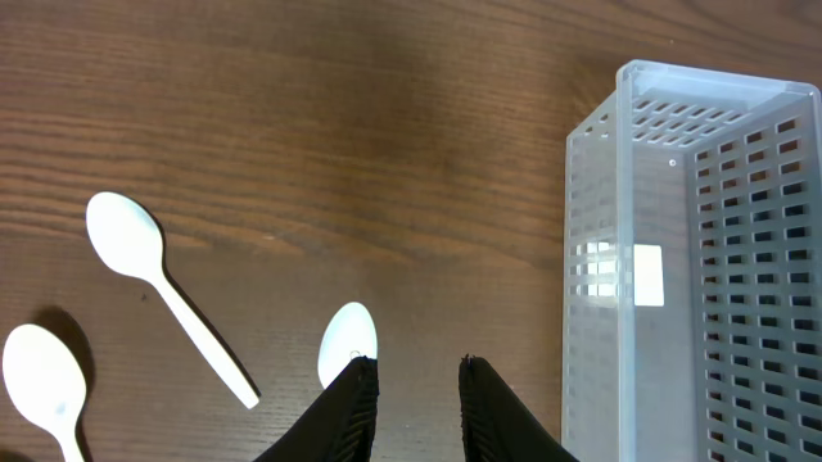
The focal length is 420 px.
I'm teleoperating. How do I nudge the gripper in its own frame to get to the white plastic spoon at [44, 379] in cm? left 21.5 cm / down 11.1 cm / forward 10.7 cm
